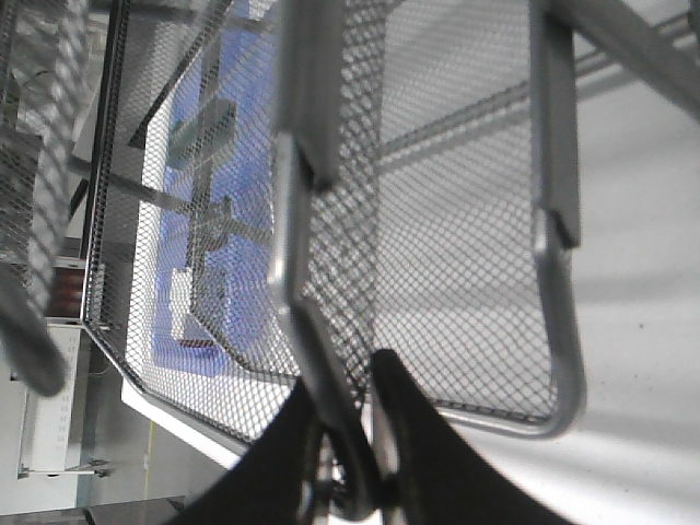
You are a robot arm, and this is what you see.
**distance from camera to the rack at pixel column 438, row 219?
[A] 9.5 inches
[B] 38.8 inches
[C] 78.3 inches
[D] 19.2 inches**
[A] 9.5 inches

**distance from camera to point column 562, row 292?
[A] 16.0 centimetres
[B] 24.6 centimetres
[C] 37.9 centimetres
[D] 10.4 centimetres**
[D] 10.4 centimetres

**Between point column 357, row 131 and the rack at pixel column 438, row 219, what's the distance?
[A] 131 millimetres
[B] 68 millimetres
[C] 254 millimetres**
[A] 131 millimetres

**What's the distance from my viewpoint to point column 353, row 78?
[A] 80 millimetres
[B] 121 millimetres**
[B] 121 millimetres

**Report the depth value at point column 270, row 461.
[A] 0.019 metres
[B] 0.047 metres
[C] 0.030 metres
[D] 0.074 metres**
[D] 0.074 metres

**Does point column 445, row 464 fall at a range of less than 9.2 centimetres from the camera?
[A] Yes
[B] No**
[A] Yes

